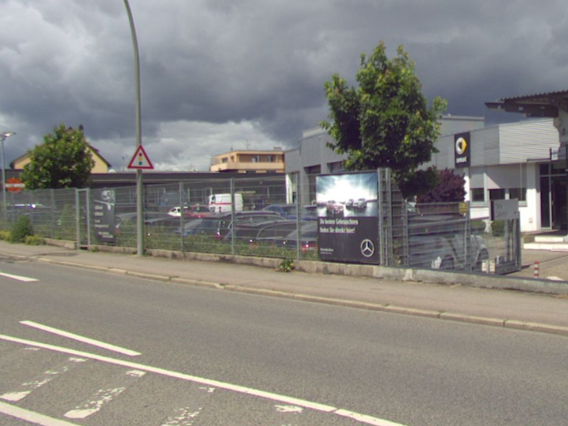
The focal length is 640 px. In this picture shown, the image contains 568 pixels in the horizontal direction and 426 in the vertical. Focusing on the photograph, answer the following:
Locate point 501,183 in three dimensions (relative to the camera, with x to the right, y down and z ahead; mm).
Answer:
(9974, -1308, 28577)

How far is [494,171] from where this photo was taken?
94.6ft

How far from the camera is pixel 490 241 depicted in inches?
612

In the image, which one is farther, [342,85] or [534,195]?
[534,195]

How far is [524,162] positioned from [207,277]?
1796 cm

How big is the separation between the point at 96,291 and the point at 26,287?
1922mm

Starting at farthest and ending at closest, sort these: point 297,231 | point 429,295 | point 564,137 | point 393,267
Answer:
point 564,137
point 297,231
point 393,267
point 429,295

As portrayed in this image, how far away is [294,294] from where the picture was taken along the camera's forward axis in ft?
36.6

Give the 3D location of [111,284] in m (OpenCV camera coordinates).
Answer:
(-3.66, 1.49, 14.48)

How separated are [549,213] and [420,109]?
14963mm

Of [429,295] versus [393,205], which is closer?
[429,295]

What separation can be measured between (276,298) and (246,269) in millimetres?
4142

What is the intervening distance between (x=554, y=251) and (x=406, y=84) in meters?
9.61

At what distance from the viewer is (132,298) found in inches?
466

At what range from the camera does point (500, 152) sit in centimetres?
2777

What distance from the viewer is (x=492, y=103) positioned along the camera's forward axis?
21.8 metres

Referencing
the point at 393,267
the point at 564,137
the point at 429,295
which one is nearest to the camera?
the point at 429,295

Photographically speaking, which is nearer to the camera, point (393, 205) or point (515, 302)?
point (515, 302)

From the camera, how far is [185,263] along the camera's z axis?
17668mm

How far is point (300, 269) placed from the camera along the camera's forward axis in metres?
14.3

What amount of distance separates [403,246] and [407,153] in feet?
8.07

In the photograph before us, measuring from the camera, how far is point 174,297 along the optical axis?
11813 millimetres

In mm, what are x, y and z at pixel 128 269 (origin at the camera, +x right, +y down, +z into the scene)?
(-3807, 1363, 16649)
